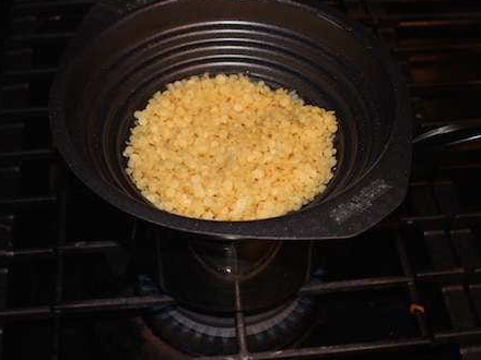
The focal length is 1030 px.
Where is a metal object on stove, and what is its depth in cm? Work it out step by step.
Location: (250, 48)
Opposite edges: (63, 58), (408, 133)
Size in the image = sqrt((408 - 63)**2 + (133 - 58)**2) = 353 px
Physical size ~ 24.5 cm
Depth = focal length * physical size / size in the image = 1030 * 24.5 / 353 = 71.5 cm
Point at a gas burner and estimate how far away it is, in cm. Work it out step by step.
Location: (224, 325)
Opposite edges: (148, 323), (307, 330)
Size in the image = sqrt((307 - 148)**2 + (330 - 323)**2) = 159 px
Physical size ~ 11.5 cm
Depth = focal length * physical size / size in the image = 1030 * 11.5 / 159 = 74.5 cm
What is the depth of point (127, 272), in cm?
76.1
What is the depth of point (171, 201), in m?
0.680
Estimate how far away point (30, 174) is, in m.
0.822
